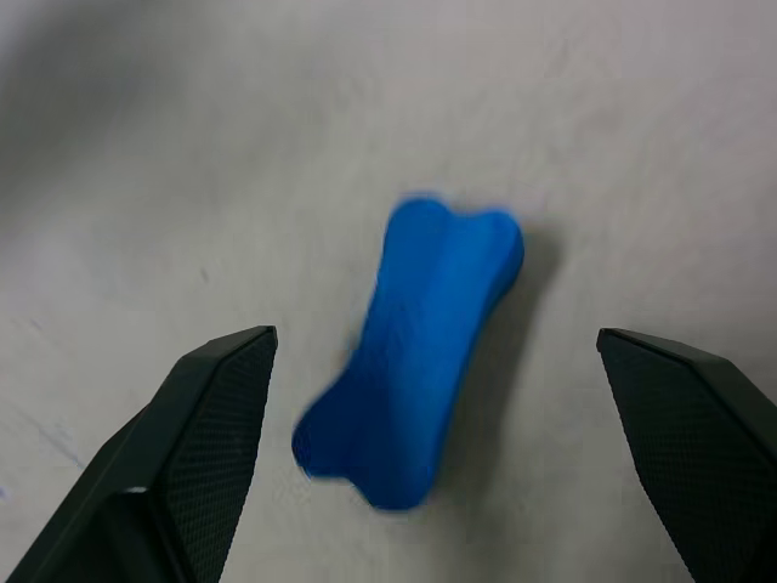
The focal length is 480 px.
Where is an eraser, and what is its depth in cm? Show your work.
Position in the image: (413, 346)
Edge pixels: (352, 483), (462, 212)
Size in the image = sqrt((462 - 352)^2 + (483 - 212)^2) = 292 px
Real size: about 6.6 cm
Depth = focal length * real size / size in the image = 480 * 6.6 / 292 = 10.8 cm
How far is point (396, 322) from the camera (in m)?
0.110
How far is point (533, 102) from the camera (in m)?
0.133
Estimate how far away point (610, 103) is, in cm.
12.7
